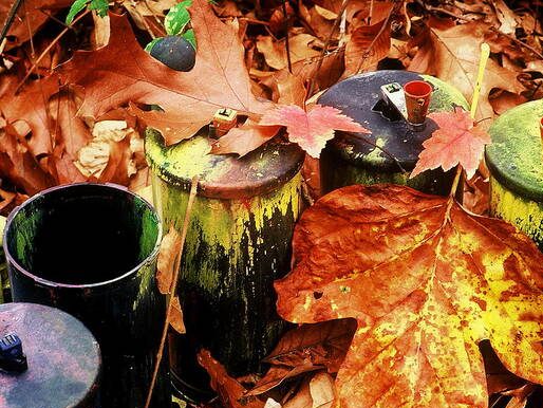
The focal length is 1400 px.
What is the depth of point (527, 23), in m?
1.085
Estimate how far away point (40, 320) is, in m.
0.686
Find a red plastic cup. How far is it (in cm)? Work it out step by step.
Location: (417, 99)
Endpoints: (416, 123), (418, 80)
Apparent span = sqrt((418 - 416)**2 + (123 - 80)**2) = 43 px
True span ~ 2.4 cm
Distance from the camera = focal length * true span / apparent span = 1400 * 2.4 / 43 = 78.1 cm
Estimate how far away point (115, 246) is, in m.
0.786
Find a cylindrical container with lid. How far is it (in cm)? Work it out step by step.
Location: (226, 249)
Endpoints: (207, 397), (228, 156)
Apparent span = sqrt((228 - 207)**2 + (397 - 156)**2) = 242 px
True span ~ 13.9 cm
Distance from the camera = focal length * true span / apparent span = 1400 * 13.9 / 242 = 80.4 cm
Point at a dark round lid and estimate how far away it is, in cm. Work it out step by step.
Location: (224, 166)
Endpoints: (146, 158), (296, 172)
Apparent span = sqrt((296 - 146)**2 + (172 - 158)**2) = 151 px
True span ~ 8.5 cm
Distance from the camera = focal length * true span / apparent span = 1400 * 8.5 / 151 = 78.8 cm
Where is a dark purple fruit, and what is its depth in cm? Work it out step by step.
Location: (174, 53)
Endpoints: (154, 44), (194, 60)
Apparent span = sqrt((194 - 154)**2 + (60 - 44)**2) = 43 px
True span ~ 2.5 cm
Distance from the camera = focal length * true span / apparent span = 1400 * 2.5 / 43 = 81.4 cm
